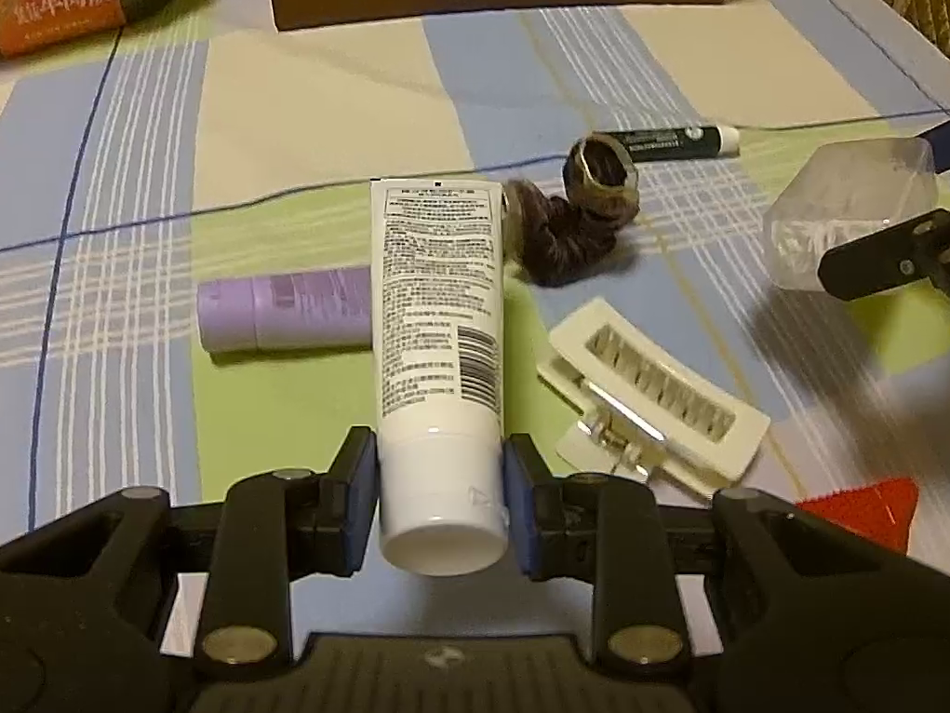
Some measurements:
From the camera's view, which side of the dark scrunchie should you push, left or right, to slide it away from the lilac tube at pixel (287, 308)? Answer: left
If crop_x is updated from the dark scrunchie's center x to the lilac tube at pixel (287, 308)'s center x, does the crop move toward the right or left? Answer: left
With only the camera's flash lighting them and equally reflective surfaces, which should I tell someone will look brighter, the printed tube at pixel (437, 336) or the dark scrunchie? Answer: the printed tube
Would the printed tube at pixel (437, 336) need a longer hook than the lilac tube at pixel (287, 308) to pull it in to the camera? Answer: no
